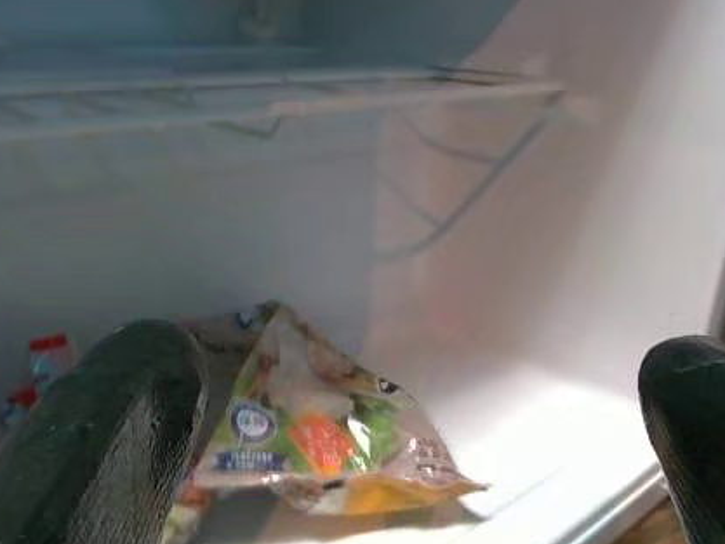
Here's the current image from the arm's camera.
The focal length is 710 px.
- Identify the one closer to the camera: the surface at x=562, y=402 or the surface at x=440, y=484. Reply in plain English.
- Closer: the surface at x=440, y=484
- In terms of distance from the camera, by what margin does the surface at x=550, y=371 exceed the surface at x=16, y=437? Reply in plain English.
- by 36.1 centimeters
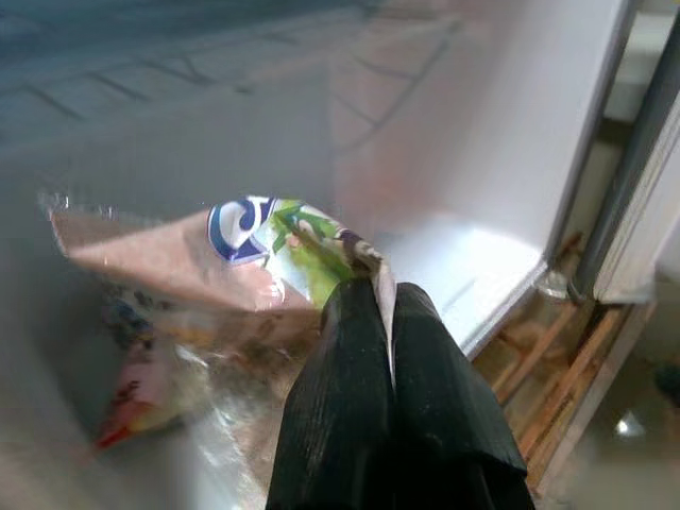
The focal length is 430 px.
- Identify the one closer to the camera: the surface at x=532, y=62 or the surface at x=300, y=227. Reply in plain English.
- Closer: the surface at x=300, y=227
- In terms of distance from the camera, by what margin does the surface at x=503, y=173 exceed the crinkly snack packet at x=265, y=249? Reply in plain English.
- by 24.9 centimeters
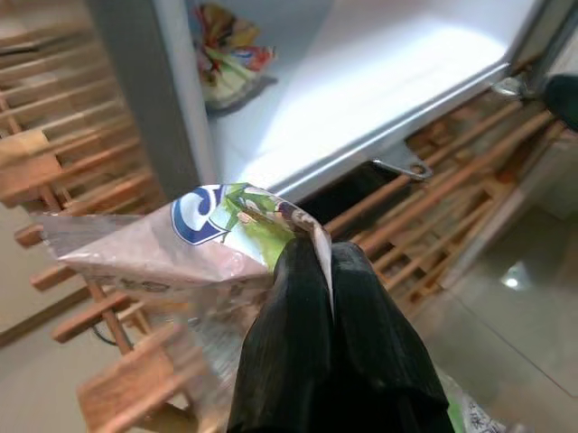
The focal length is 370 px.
- Identify the one closer to the camera: the surface at x=156, y=72 or the surface at x=489, y=272. Reply in plain English.
- Closer: the surface at x=156, y=72
- In terms of distance from the camera, by what margin does the surface at x=345, y=85 exceed the surface at x=203, y=51? Reply in plain English.
- by 5.9 centimeters
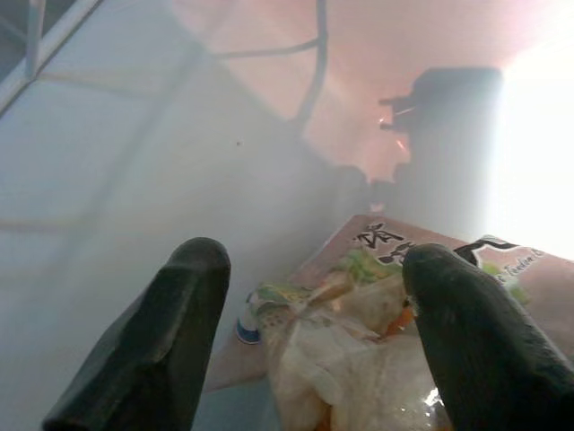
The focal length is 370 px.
- Identify the one closer to the camera: the surface at x=459, y=294 or the snack packet at x=377, y=360. Reply in plain English.
- Closer: the surface at x=459, y=294
- In terms of distance from the camera, by what margin does the surface at x=318, y=35 exceed the surface at x=327, y=330? Reply in plain English.
- by 9.8 centimeters
